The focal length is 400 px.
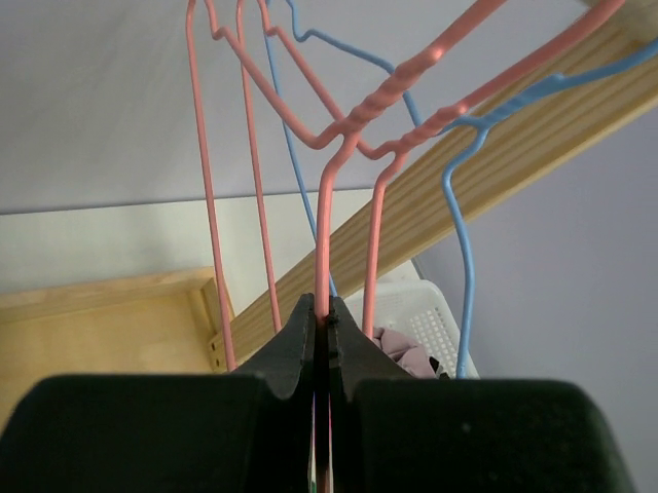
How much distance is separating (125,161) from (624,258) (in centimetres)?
75.9

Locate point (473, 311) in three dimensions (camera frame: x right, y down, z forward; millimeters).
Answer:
(309, 133, 865)

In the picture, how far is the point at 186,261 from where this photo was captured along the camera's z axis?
599 mm

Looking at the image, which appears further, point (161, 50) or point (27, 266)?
point (27, 266)

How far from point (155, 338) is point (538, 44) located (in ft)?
2.397

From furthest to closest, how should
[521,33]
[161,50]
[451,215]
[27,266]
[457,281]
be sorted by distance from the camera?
[457,281] → [521,33] → [27,266] → [161,50] → [451,215]

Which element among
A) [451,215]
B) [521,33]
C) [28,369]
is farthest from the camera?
[521,33]

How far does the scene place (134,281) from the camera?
19.51 inches

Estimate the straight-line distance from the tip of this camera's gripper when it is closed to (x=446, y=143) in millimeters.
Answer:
127

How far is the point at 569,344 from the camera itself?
0.726m

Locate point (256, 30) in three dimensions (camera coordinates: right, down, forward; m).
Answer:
(-0.074, -0.220, 0.397)

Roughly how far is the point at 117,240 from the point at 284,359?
554mm

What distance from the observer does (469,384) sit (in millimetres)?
34

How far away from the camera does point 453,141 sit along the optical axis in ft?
0.716

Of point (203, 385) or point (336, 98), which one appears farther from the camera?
point (336, 98)

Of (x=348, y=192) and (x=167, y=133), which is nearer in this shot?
(x=167, y=133)

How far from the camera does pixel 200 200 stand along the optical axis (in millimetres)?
659

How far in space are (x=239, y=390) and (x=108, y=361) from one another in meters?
0.533

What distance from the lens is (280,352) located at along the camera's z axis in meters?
0.089

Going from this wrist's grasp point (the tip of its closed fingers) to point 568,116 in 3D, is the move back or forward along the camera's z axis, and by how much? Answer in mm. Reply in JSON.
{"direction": "forward", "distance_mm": 24}

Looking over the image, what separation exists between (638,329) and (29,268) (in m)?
0.889

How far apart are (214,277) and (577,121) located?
475 millimetres

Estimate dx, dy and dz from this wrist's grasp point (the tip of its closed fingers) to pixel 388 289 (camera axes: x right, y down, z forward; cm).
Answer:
(9.6, 4.4, 50.3)

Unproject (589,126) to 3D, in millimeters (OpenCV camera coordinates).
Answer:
(110, -53, 169)

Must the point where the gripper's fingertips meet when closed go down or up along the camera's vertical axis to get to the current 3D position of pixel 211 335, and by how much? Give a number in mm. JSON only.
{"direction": "down", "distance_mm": 100}

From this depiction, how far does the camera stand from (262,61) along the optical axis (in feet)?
1.440

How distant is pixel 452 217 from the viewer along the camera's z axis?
0.733 ft
